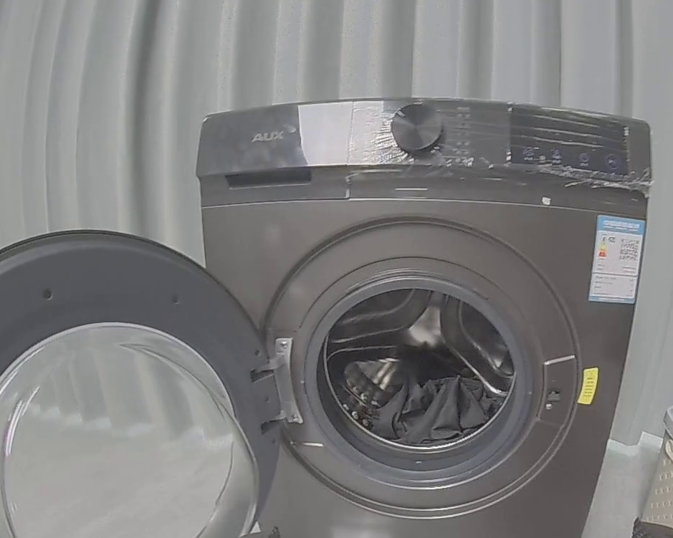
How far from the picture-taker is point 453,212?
1.421ft

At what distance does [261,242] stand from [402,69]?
711 mm

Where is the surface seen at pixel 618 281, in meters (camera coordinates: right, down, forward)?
(0.346, 0.002, 0.381)

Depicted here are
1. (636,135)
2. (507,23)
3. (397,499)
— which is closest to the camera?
(636,135)

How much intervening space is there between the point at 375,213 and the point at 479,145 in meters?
0.146

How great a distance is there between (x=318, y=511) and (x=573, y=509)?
1.410 feet

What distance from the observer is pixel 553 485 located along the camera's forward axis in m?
0.433

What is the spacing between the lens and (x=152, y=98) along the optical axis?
3.597 ft

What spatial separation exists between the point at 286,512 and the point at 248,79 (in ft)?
3.454

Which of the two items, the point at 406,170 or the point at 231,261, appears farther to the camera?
the point at 231,261

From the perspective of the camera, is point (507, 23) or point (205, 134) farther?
point (507, 23)

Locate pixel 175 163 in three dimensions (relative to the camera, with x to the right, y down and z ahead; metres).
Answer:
(-0.470, -0.310, 1.101)

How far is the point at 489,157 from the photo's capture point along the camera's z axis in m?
0.407

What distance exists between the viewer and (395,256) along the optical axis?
0.474m

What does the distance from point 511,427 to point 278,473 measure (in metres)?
0.380

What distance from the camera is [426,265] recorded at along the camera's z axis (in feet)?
1.522

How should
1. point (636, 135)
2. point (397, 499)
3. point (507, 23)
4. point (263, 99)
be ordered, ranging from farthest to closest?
point (263, 99)
point (507, 23)
point (397, 499)
point (636, 135)

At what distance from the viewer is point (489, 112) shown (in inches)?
16.21

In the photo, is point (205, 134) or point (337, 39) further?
point (337, 39)

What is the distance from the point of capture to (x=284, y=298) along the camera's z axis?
0.525 meters

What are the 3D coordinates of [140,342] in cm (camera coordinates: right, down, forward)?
(-20.4, 6.6, 37.5)

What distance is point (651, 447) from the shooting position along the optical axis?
833mm

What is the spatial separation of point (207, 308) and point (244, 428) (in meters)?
0.161
